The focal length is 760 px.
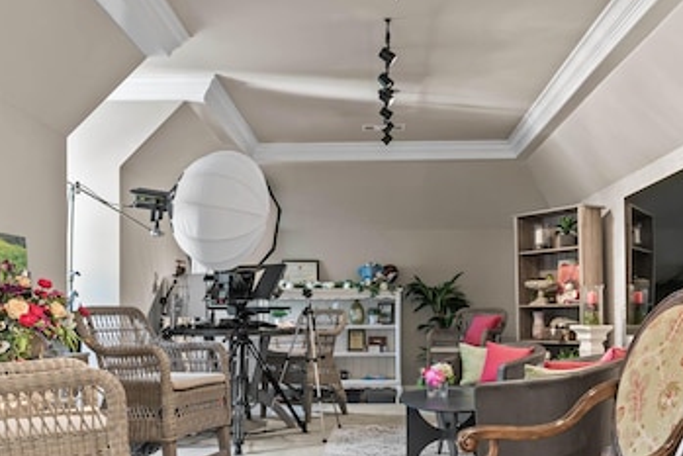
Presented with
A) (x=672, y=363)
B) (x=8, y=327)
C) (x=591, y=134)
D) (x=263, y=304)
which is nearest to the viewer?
(x=672, y=363)

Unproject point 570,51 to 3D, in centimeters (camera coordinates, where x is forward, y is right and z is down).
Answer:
(498, 148, -113)

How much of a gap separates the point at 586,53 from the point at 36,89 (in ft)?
10.6

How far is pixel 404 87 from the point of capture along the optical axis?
577 cm

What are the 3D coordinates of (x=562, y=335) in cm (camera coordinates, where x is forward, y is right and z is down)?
(655, 194, 94)

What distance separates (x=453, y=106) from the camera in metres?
6.28

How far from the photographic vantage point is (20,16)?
3422 mm

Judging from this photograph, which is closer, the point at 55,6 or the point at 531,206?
the point at 55,6

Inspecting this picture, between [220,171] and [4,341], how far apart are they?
5.87ft

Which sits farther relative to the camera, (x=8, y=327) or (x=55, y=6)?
(x=55, y=6)

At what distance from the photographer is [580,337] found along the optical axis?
5984mm

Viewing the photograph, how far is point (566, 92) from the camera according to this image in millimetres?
5482

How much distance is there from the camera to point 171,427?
3512 millimetres

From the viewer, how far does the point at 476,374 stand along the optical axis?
477cm

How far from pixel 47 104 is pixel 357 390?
16.0 feet

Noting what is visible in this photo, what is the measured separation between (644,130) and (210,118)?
3180 mm

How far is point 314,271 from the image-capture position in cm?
850

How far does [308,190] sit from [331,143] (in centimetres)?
74

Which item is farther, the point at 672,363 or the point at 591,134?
the point at 591,134

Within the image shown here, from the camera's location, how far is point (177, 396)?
359cm

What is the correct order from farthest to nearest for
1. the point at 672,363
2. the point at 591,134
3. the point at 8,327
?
the point at 591,134, the point at 8,327, the point at 672,363

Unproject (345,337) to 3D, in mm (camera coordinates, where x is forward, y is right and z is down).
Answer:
(8258, 46, 1207)

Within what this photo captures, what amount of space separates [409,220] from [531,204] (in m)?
1.33
